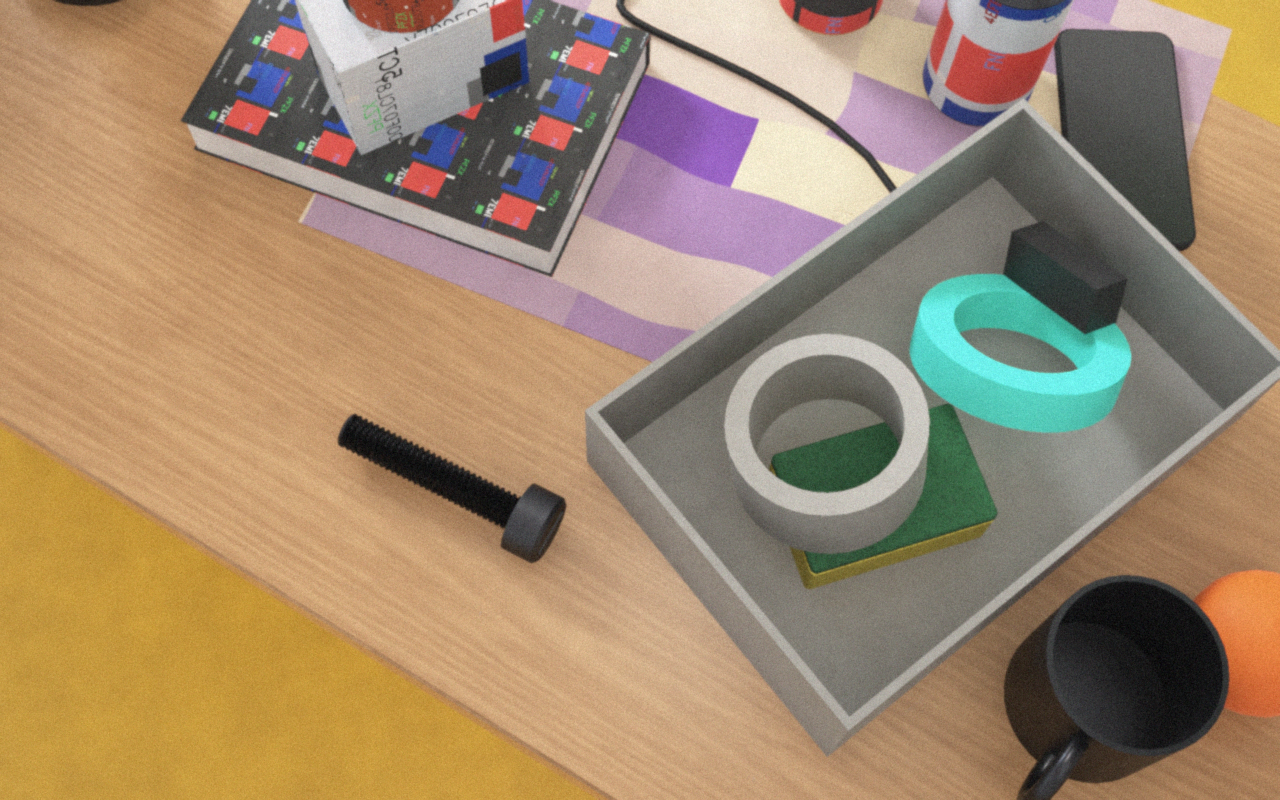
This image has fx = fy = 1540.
**Give me the range from the camera to the bolt at (462, 487). Tell me briefly.**
Looks like 80.1 centimeters.

**What is the distance between the camera and the mug at (1114, 682)? Tell me briefly.**
Approximately 79.0 centimeters.

**Give me the depth of the spot at pixel (947, 164). Tell me briefly.**
Roughly 82.5 centimeters.

**Guess how far the spot at pixel (615, 774) is from the lens. Tell me briefly.**
Roughly 77.2 centimeters from the viewpoint.

**So how far away from us is the book at (449, 168) in this picture? Tell me briefly.**
That's 86.5 centimeters.

